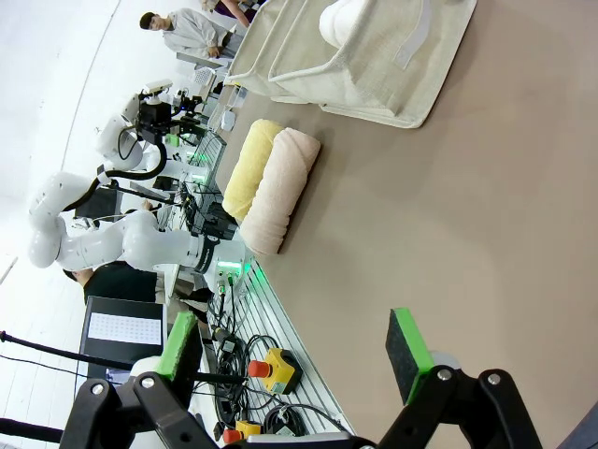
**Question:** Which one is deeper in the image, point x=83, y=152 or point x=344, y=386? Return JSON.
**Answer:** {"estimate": "point x=83, y=152"}

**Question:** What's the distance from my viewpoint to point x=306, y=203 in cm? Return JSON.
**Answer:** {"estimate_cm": 55}

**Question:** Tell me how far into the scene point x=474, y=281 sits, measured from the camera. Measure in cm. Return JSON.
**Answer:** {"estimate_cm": 26}

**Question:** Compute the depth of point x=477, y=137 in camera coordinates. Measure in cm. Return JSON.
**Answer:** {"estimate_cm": 29}

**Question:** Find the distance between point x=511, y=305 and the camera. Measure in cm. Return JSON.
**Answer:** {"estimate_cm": 23}

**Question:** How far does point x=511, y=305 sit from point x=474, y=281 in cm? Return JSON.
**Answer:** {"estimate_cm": 4}

